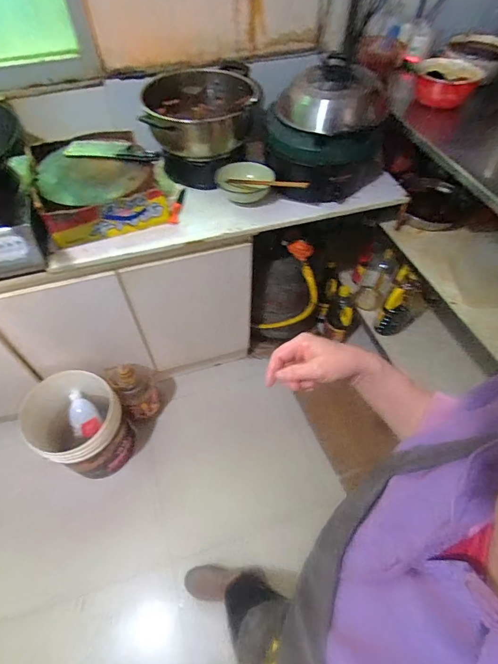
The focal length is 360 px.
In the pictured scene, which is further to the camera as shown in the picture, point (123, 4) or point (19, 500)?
point (19, 500)

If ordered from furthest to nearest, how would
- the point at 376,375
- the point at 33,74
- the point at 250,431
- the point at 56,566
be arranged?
the point at 250,431 → the point at 56,566 → the point at 33,74 → the point at 376,375

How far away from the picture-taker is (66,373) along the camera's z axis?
1.208 metres

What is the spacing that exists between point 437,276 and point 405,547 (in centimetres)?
106.3

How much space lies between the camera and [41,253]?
0.921m

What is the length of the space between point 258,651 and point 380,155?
1.225 meters

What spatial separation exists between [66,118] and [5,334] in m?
0.707

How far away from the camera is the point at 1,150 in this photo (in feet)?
3.337

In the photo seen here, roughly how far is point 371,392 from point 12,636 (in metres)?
1.387

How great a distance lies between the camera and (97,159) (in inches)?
39.43

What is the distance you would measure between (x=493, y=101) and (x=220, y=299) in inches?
38.13

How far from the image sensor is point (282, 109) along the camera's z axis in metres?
1.035

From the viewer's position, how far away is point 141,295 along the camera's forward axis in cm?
115.8

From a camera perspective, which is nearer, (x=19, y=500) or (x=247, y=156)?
(x=247, y=156)

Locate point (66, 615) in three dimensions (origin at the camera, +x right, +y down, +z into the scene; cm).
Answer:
(-58.9, 91.7, 110.5)

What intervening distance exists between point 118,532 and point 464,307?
1.308m

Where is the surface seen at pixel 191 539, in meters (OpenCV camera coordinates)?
(-0.198, 0.716, 1.204)

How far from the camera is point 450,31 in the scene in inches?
47.67

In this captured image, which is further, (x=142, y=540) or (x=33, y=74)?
(x=142, y=540)

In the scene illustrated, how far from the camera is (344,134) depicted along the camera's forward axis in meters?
0.960

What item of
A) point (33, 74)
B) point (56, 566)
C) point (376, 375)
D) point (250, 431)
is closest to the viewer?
point (376, 375)

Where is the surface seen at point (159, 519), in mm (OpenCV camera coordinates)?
(-318, 666, 1235)

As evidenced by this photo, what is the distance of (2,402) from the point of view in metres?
1.289
